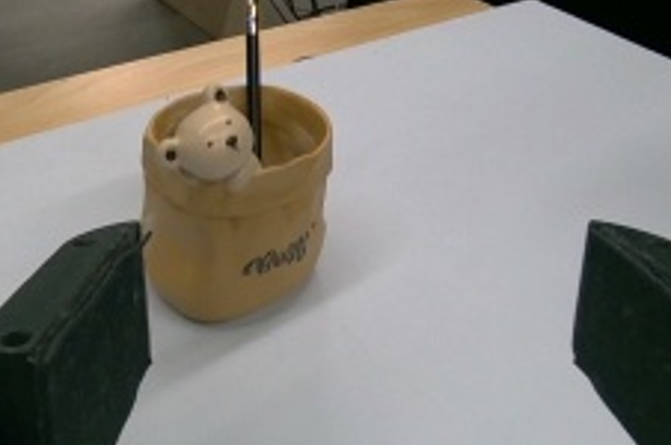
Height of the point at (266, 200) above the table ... 6.4 centimetres
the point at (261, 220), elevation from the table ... 5.5 centimetres
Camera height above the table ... 21.7 centimetres
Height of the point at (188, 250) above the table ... 4.1 centimetres
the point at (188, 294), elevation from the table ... 2.0 centimetres
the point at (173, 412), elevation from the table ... 0.0 centimetres
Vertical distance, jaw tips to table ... 13.9 centimetres
